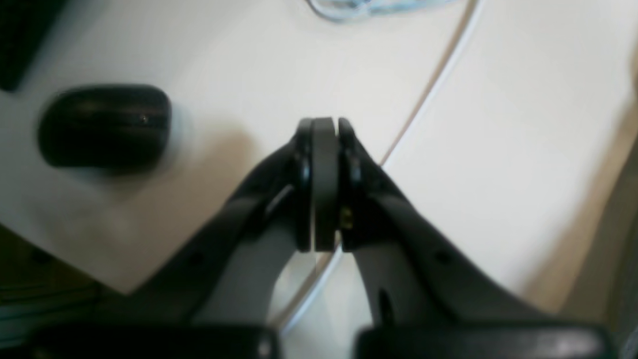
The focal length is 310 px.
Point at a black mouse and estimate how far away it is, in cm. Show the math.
Pixel: (104, 126)
Endpoints: (37, 130), (170, 130)
Apparent size = 170 - 37 = 133 px
Physical size ≈ 10.0 cm
Distance = focal length * physical size / apparent size = 310 * 10.0 / 133 = 23.3 cm
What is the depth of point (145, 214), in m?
0.225
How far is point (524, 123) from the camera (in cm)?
16.7
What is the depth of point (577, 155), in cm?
15.6
